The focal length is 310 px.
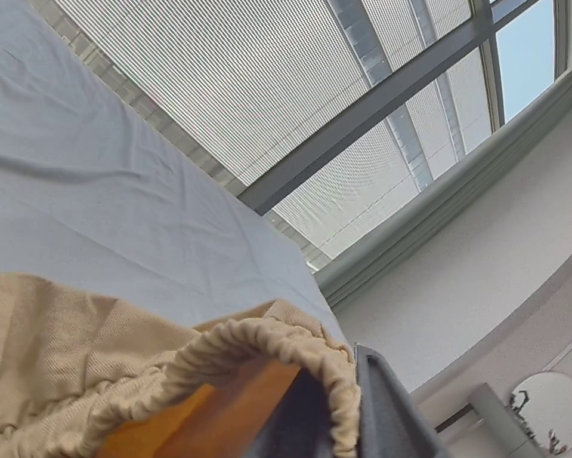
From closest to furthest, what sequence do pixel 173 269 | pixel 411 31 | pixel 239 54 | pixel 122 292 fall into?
pixel 122 292 < pixel 173 269 < pixel 239 54 < pixel 411 31

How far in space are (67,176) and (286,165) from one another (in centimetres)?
108.9

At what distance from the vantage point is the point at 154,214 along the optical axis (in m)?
0.728

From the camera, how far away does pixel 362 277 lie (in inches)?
79.14

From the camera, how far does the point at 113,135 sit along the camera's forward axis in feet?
2.487

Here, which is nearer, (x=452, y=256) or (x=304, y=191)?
(x=304, y=191)

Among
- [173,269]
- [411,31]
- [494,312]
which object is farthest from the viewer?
[494,312]

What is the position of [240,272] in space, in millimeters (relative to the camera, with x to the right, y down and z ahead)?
(-136, 130, 929)

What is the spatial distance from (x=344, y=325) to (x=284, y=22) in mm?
1851

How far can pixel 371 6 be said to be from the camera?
3.635 ft

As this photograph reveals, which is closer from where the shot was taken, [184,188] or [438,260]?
[184,188]

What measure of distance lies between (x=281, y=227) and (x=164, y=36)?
1.083 metres

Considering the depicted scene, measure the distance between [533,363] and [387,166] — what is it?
1.953 m

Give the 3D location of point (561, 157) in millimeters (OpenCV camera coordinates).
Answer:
(2058, -493, 1704)

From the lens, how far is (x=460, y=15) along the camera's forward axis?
1246 millimetres

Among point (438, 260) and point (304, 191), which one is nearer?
point (304, 191)

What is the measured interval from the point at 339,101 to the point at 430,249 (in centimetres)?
125.2

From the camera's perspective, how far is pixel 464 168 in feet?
5.661

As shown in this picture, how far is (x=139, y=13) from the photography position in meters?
0.872

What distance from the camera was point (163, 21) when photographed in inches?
36.17

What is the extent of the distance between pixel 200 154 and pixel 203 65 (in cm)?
39.1

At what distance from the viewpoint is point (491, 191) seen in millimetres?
1933

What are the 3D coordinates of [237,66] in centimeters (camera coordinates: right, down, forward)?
(-20.8, -63.3, 112.4)
